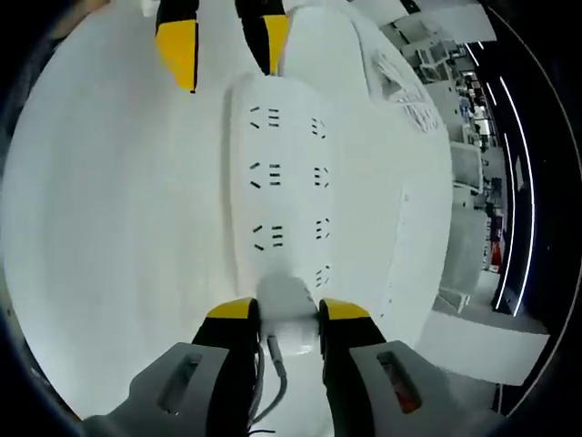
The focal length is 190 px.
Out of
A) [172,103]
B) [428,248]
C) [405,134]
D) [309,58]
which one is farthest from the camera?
[428,248]

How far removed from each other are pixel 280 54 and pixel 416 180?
37.6 centimetres

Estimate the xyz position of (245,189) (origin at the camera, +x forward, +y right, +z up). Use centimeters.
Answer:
(13.8, -3.2, 2.0)

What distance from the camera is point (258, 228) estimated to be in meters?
0.141

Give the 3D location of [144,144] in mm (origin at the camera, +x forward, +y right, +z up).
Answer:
(109, -112, 56)

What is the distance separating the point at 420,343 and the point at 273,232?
8.779 feet

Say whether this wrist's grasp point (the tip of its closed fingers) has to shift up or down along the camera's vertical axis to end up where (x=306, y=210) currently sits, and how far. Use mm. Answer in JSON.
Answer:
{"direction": "up", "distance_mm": 61}

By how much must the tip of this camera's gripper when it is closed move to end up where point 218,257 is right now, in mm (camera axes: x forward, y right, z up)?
(22, -70, 23)

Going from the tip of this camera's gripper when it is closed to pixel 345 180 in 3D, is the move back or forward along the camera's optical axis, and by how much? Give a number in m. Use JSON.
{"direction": "forward", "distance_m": 0.092}

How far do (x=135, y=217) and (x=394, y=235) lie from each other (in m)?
0.349

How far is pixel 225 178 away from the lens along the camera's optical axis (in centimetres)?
14.8

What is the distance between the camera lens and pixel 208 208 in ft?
0.469

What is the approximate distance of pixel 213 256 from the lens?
148mm

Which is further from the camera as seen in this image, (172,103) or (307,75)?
(307,75)

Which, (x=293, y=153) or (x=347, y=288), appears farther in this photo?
(x=347, y=288)

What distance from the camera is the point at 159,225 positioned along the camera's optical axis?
12.3 centimetres

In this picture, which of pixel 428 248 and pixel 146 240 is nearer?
pixel 146 240

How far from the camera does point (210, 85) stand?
0.129 metres

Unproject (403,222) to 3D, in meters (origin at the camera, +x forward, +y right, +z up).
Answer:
(0.314, 0.211, -0.009)

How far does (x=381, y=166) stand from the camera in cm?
26.1

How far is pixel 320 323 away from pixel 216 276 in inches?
3.83

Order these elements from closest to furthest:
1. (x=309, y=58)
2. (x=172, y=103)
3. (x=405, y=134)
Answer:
(x=172, y=103)
(x=309, y=58)
(x=405, y=134)

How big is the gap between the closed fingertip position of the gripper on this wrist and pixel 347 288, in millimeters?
135

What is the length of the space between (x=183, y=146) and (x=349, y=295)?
26.0 cm

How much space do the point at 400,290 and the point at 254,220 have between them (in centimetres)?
36.9

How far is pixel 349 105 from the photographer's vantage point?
0.718 feet

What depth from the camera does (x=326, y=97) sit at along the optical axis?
0.648 feet
